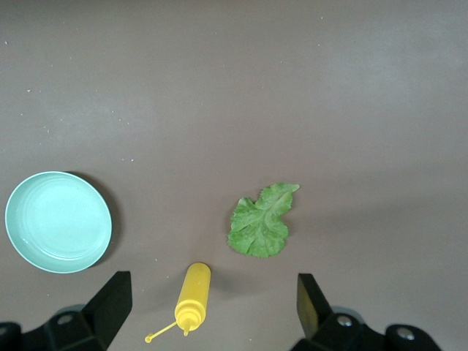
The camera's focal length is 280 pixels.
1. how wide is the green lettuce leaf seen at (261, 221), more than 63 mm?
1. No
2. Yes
2. Yes
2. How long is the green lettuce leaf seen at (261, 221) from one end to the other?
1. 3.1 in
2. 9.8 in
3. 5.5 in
3. 5.5 in
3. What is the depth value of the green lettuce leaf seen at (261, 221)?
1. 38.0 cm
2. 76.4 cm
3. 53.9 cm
3. 53.9 cm
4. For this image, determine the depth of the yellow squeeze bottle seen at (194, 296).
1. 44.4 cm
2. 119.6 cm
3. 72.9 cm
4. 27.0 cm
1. 44.4 cm
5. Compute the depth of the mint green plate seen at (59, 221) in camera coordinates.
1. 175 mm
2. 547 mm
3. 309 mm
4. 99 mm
2. 547 mm
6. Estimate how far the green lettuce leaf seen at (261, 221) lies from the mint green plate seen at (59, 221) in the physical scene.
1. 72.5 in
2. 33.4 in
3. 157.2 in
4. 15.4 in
4. 15.4 in
